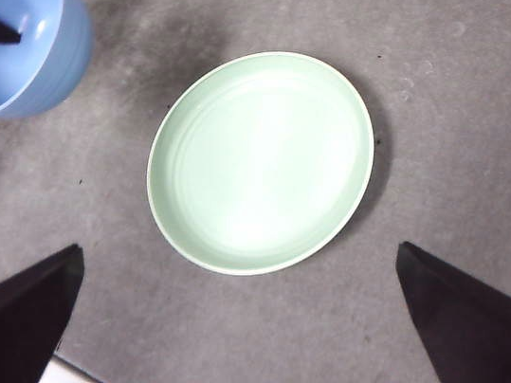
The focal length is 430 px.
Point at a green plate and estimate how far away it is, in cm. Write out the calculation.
Pixel: (261, 160)
Endpoints: (175, 248), (344, 78)
Apparent span = √((344 - 175)² + (248 - 78)²) = 240 px
True span ≈ 19.4 cm
Distance from the camera = focal length × true span / apparent span = 430 × 19.4 / 240 = 34.8 cm
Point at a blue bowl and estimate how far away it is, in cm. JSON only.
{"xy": [3, 80], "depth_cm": 37.6}
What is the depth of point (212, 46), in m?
0.452
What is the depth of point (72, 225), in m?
0.431
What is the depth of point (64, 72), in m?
0.322
